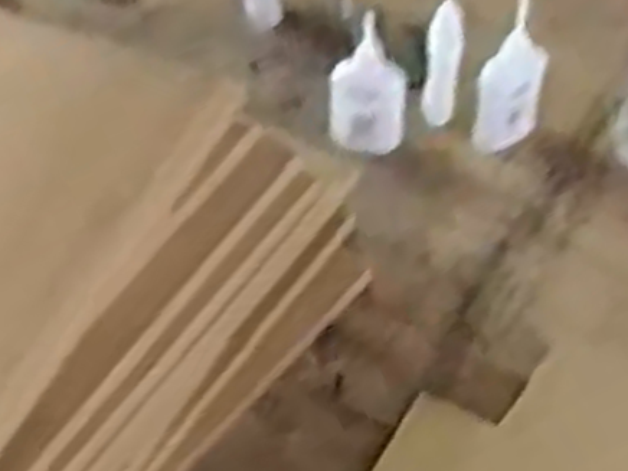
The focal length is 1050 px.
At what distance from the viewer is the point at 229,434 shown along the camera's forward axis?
0.561 meters

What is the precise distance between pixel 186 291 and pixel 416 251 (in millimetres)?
177

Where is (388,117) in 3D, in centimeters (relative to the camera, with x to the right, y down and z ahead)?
(4.8, -7.6, 69.1)

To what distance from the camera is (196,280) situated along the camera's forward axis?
0.529 meters

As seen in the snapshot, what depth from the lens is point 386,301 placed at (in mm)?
622

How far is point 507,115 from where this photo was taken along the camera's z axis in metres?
0.689

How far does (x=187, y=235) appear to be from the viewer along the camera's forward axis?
1.821 ft

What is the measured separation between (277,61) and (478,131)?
6.46 inches

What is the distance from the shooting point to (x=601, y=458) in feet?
1.754

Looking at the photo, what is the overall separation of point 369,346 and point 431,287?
56mm

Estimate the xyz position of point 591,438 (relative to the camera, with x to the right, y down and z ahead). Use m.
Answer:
(0.144, 0.106, 0.543)

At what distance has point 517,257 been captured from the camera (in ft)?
2.094

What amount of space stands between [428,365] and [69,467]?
0.695 ft

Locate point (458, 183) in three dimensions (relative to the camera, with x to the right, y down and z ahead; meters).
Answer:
(0.092, -0.032, 0.678)

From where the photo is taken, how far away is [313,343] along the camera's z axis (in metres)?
0.605

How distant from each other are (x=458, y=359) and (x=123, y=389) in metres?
0.194

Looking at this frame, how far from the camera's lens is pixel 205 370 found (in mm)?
550

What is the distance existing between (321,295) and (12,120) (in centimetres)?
22.5
